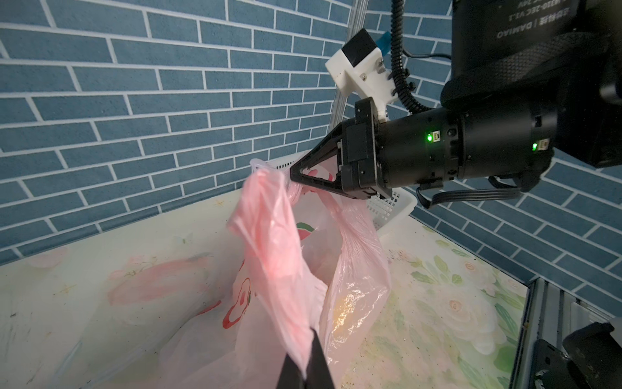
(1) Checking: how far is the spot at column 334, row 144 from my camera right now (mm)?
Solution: 197 millimeters
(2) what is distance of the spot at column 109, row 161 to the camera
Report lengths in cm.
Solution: 46.1 centimeters
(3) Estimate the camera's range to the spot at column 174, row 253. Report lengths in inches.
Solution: 18.0 inches
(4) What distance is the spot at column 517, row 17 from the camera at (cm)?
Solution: 11.1 centimeters
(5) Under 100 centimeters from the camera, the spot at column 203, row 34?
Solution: Yes
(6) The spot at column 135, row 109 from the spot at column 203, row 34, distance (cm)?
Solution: 20.3 centimeters
